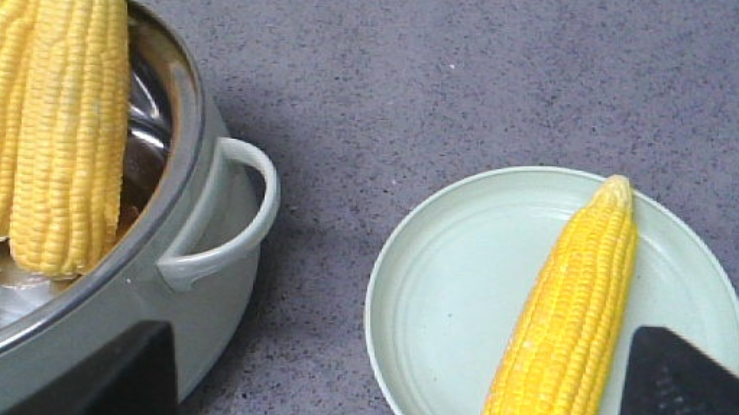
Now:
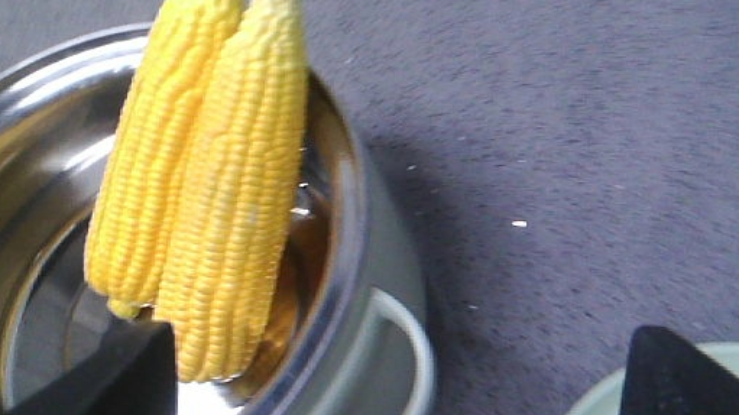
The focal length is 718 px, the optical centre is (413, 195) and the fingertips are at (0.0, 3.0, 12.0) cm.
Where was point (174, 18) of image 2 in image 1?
out of view
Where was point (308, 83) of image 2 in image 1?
[127, 8]
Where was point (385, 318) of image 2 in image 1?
[231, 159]
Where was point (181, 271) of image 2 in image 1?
[35, 169]
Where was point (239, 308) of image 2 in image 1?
[95, 196]
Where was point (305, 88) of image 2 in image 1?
[126, 5]
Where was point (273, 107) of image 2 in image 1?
[102, 14]
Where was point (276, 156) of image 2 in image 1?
[110, 58]
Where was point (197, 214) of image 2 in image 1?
[45, 114]
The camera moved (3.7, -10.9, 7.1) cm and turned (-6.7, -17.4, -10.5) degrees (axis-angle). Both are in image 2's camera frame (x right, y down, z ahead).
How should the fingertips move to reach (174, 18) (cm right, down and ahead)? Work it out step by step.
Same point in image 1: out of view, so can't triangulate
Estimated depth ≈ 30.6 cm
Right of the camera = (x - centre x) * depth / focal length = (174 - 413) * 30.6 / 718 = -10.2 cm
Down from the camera = (y - centre y) * depth / focal length = (18 - 195) * 30.6 / 718 = -7.5 cm
From the fingertips = (right, down, depth) - fingertips = (-10.2, -7.5, 30.6) - (0.0, 3.0, 12.0) = (-10.2, -10.5, 18.6) cm
Would closing now pinch that exact spot? no
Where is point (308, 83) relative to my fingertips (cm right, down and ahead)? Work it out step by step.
Same point in image 1: (127, 8)
Lens distortion: small
Corrected for the turn = (127, 8) rotated by (6.7, 17.4, 10.5) degrees = (396, -99)
Disparity in y = -99 - 83 = -182 px
Pixels from centre = -99 - 195 = -294 px
Depth = (focal length * move down - pixels from centre * move ahead) / disparity = (718 * (-10.9) - (-294) * 7.1) / (-182) = (-7826.2 - (-2087.4)) / (-182) = -5738.8 / (-182) = 31.5 cm
Right of the camera = (x - centre x) * depth / focal length = (308 - 413) * 31.5 / 718 = -4.6 cm
Down from the camera = (y - centre y) * depth / focal length = (83 - 195) * 31.5 / 718 = -4.9 cm
From the fingertips = (right, down, depth) - fingertips = (-4.6, -4.9, 31.5) - (0.0, 3.0, 12.0) = (-4.6, -7.9, 19.5) cm
Would closing now pinch that exact spot? no
